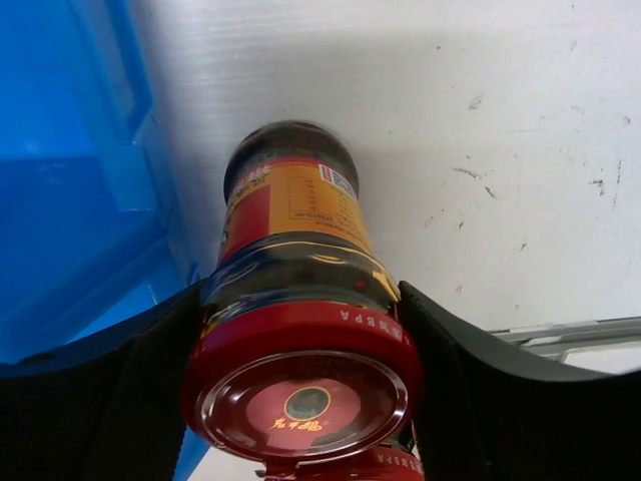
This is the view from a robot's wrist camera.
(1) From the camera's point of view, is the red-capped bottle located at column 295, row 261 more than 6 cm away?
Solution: yes
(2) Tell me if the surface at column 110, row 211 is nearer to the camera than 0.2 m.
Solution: yes
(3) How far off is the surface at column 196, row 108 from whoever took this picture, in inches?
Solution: 7.2 in
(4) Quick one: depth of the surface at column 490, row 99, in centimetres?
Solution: 19.4 cm
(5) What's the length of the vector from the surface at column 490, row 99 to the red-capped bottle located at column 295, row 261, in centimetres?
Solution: 15.0 cm
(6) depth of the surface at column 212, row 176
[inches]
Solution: 8.1 in
